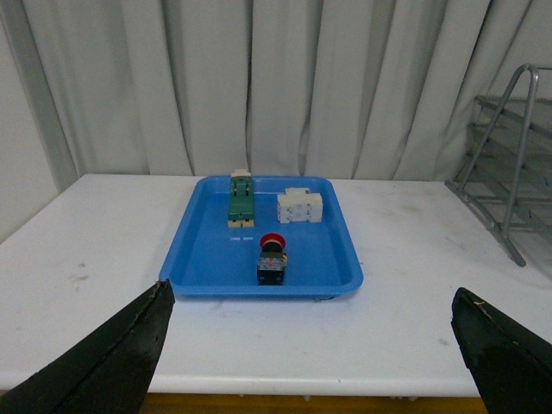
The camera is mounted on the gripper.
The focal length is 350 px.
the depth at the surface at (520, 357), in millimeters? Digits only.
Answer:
75
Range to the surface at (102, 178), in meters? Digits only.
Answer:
0.758
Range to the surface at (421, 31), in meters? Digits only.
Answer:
0.594
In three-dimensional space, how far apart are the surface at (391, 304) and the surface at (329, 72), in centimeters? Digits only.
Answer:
41.4
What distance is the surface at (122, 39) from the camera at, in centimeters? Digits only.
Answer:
60.3
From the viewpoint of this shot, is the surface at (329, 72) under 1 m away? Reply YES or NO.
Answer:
YES.
